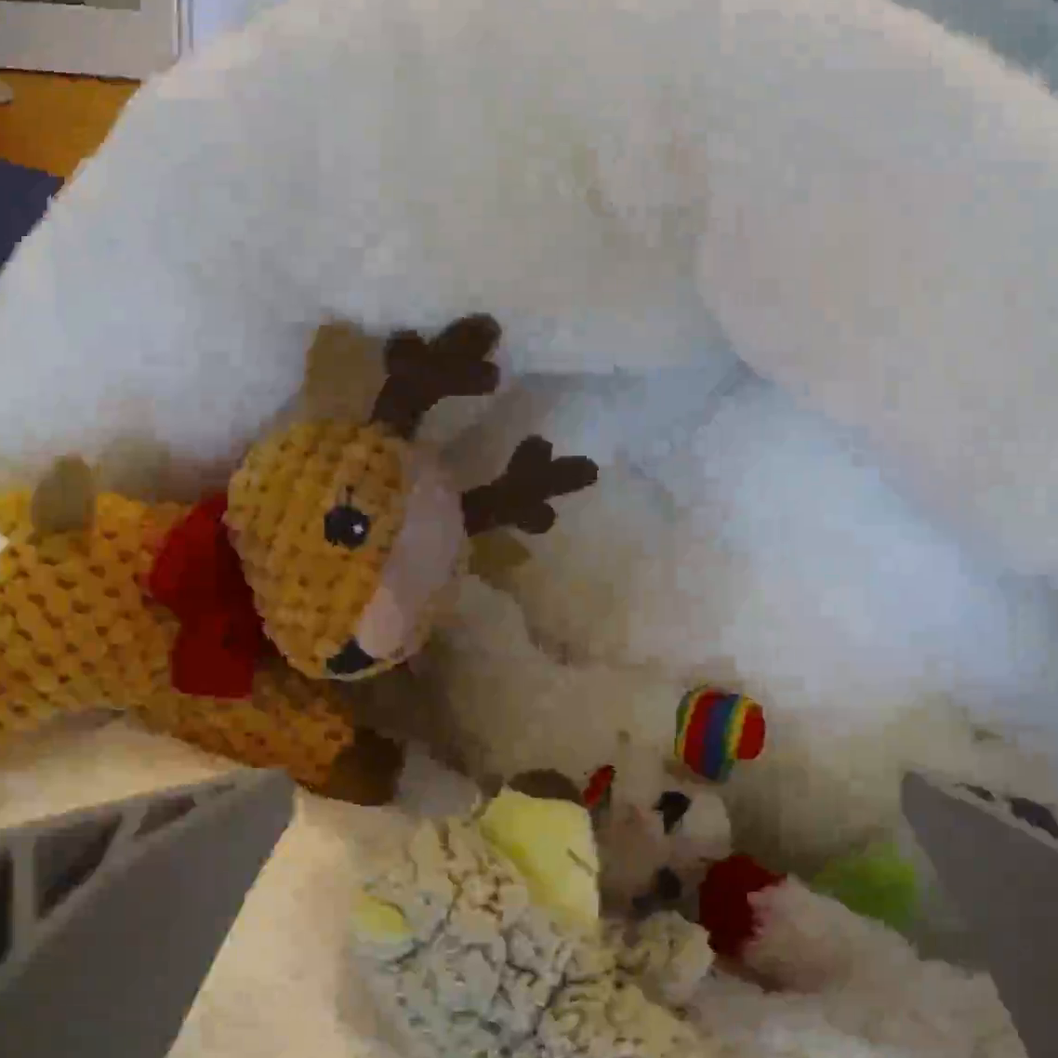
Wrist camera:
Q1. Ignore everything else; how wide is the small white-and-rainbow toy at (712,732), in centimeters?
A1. Approximately 3.2 cm

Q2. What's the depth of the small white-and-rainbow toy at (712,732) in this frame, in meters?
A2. Approximately 0.308 m

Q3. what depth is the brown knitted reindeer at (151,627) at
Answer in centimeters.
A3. Approximately 22.3 cm

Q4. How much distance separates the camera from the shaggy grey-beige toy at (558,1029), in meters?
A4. Approximately 0.180 m

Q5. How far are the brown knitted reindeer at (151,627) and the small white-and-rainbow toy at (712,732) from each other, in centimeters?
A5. Approximately 18.0 cm

